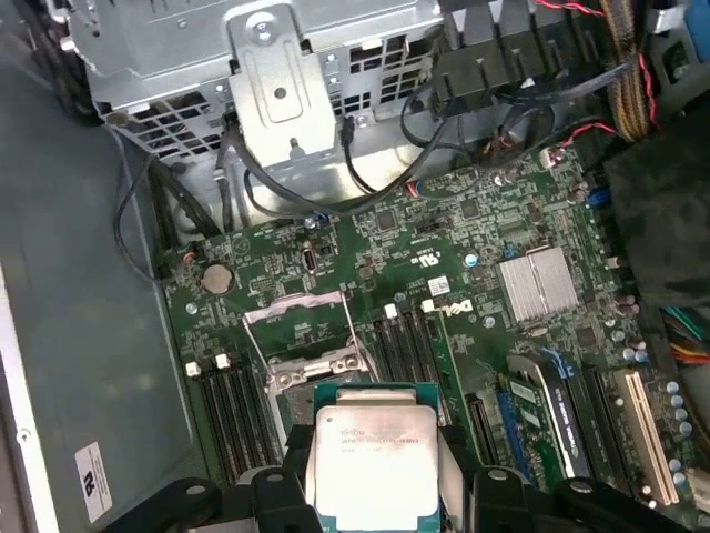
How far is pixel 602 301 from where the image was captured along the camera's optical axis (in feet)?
0.98

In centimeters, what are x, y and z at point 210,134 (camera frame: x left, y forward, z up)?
(9.5, 29.3, 9.1)

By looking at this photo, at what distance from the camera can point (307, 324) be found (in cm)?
30.2

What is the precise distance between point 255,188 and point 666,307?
10.97 inches

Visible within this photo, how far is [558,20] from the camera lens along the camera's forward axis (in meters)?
0.24

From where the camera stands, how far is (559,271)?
0.29 m

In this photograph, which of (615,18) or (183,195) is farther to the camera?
(183,195)

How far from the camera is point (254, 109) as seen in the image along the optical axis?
0.23 meters

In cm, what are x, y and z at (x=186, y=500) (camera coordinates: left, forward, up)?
(3.8, 10.1, -5.3)

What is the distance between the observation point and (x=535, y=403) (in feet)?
0.78

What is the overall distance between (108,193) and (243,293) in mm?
105

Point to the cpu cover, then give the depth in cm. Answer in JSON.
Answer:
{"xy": [293, 302], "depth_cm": 30.3}

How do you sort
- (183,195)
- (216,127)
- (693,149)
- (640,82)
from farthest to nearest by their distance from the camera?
(183,195)
(216,127)
(640,82)
(693,149)

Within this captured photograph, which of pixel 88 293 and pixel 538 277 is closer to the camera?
pixel 88 293

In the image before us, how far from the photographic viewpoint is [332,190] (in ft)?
1.06

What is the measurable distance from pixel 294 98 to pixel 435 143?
106mm

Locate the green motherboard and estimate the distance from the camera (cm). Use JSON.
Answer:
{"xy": [444, 250], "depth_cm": 30.4}

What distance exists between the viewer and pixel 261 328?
303 mm

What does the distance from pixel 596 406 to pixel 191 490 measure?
0.28 m
